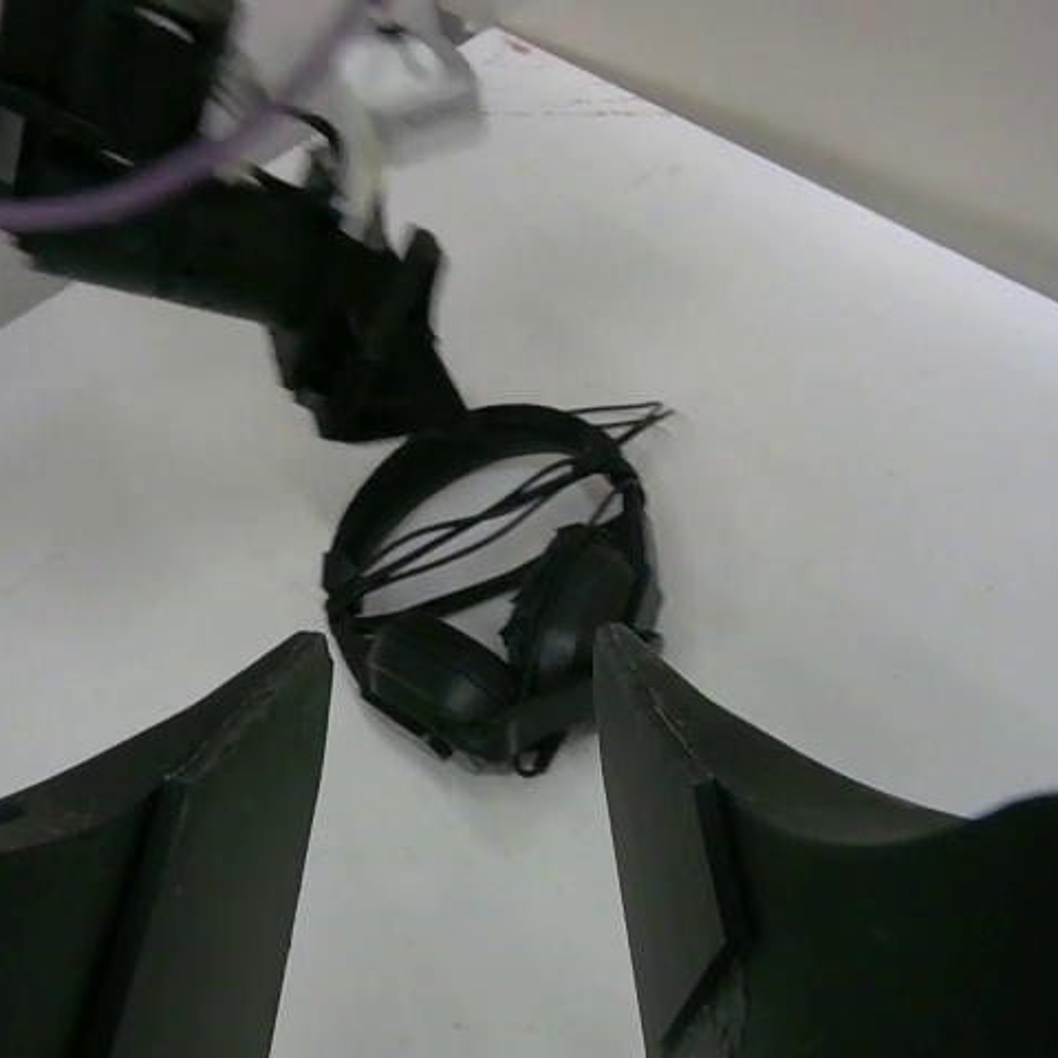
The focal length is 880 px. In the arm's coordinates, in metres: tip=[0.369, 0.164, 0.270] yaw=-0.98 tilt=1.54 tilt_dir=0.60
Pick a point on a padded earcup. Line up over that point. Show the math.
Padded earcup: pixel (430, 671)
Going straight down, the gripper lands at: (619, 964)
Offset right in the picture ≈ -0.059 m
Offset up in the picture ≈ 0.099 m
Picture right, in the arm's axes = (cos(yaw), sin(yaw)) = (cos(-0.98), sin(-0.98)) = (0.557, -0.830)
Picture up, in the arm's axes = (-sin(yaw), cos(yaw)) = (0.830, 0.557)
Move = offset right × picture right + offset up × picture up = -0.059 × (0.557, -0.830) + 0.099 × (0.830, 0.557) = (0.049, 0.104) m
Goal = tip + move = (0.369, 0.164) + (0.049, 0.104) = (0.418, 0.268) m
Distance to move = √(0.049² + 0.104²) = 0.115 m
Lined up already (within 0.02 m)? 0.115 ≥ 0.02, so no
